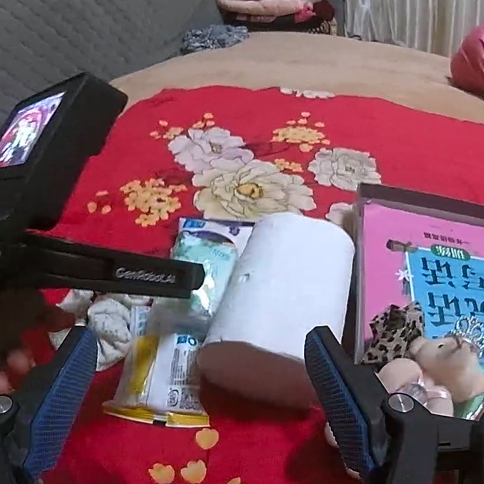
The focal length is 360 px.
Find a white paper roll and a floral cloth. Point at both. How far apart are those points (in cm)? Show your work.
White paper roll: at (291, 278), depth ~ 22.6 cm
Floral cloth: at (231, 152), depth ~ 54.6 cm
Difference across the image ~ 15.8 cm
Depth difference = 54.6 - 22.6 = 32.0 cm
Total distance = sqrt(difference across the image**2 + depth difference**2) = sqrt(15.8**2 + 32.0**2) = 35.7 cm
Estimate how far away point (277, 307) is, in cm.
21.1
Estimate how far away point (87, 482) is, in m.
0.195
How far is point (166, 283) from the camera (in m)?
0.171
